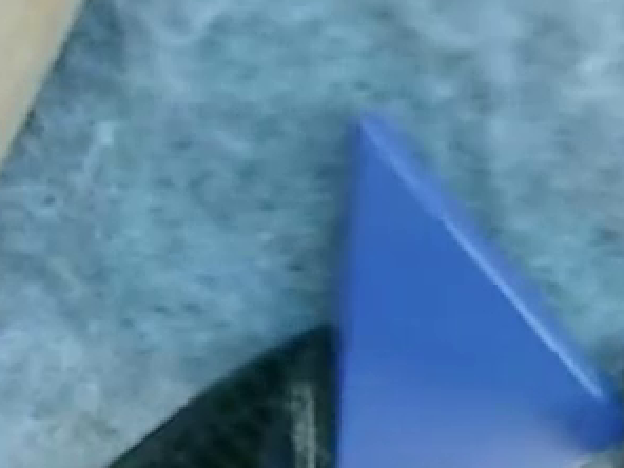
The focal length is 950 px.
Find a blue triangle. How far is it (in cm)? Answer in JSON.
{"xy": [422, 310], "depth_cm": 10.1}
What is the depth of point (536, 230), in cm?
10.7
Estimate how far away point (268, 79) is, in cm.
10.2
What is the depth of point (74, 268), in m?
0.11
